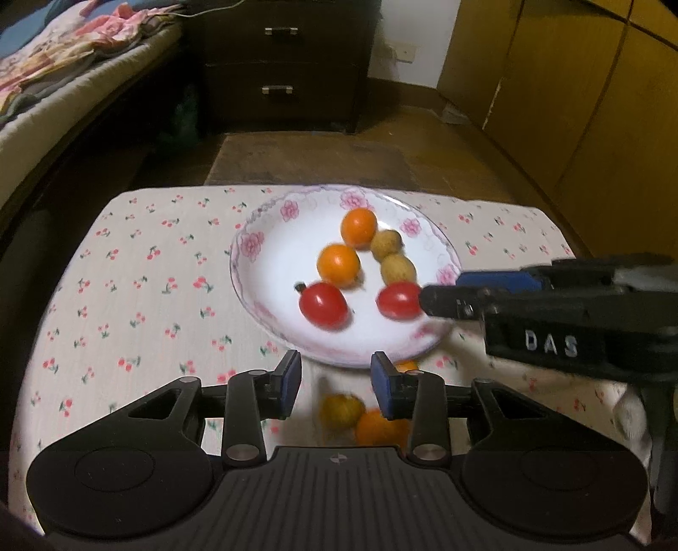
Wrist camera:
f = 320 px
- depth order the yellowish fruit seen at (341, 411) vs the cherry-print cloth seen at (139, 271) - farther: The cherry-print cloth.
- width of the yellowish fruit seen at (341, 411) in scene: 29 mm.
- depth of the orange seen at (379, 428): 170 mm.
